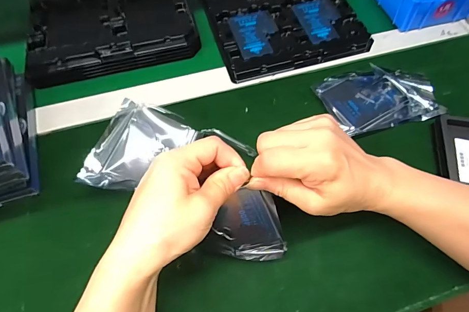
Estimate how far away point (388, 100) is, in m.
0.395
